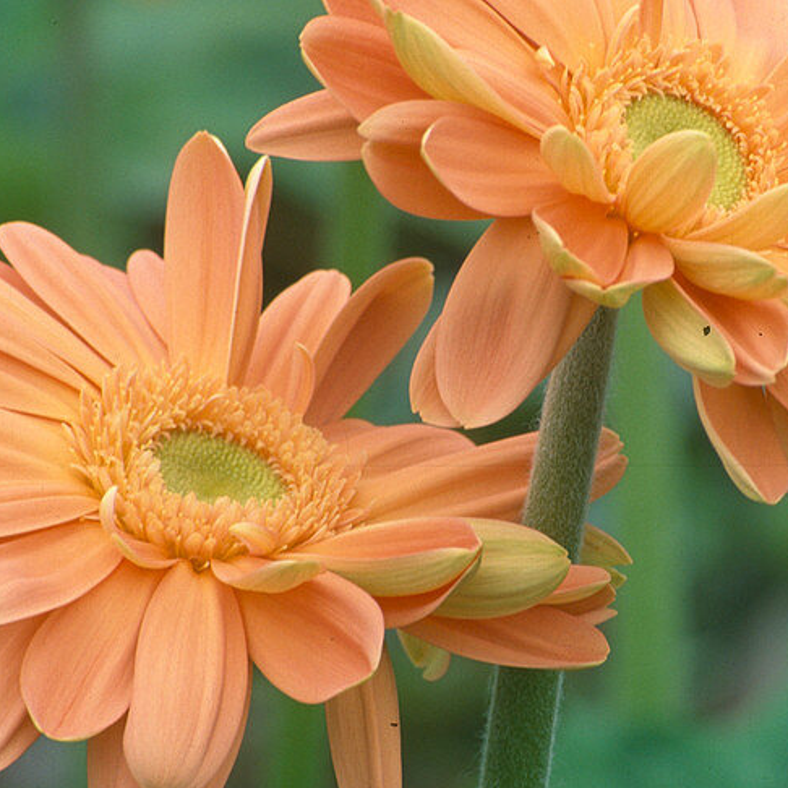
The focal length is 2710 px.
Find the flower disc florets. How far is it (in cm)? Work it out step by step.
Location: (208, 464)
Opposite edges: (75, 425), (354, 511)
Apparent span = sqrt((354 - 75)**2 + (511 - 425)**2) = 292 px
Physical span ~ 3.1 cm
Distance = focal length * physical span / apparent span = 2710 * 3.1 / 292 = 28.8 cm
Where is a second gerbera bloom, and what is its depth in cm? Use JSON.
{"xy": [655, 161], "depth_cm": 26.2}
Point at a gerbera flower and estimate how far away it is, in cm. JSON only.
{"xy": [141, 511], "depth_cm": 27.8}
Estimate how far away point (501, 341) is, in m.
0.260
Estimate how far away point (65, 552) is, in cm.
27.2
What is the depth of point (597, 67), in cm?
28.5
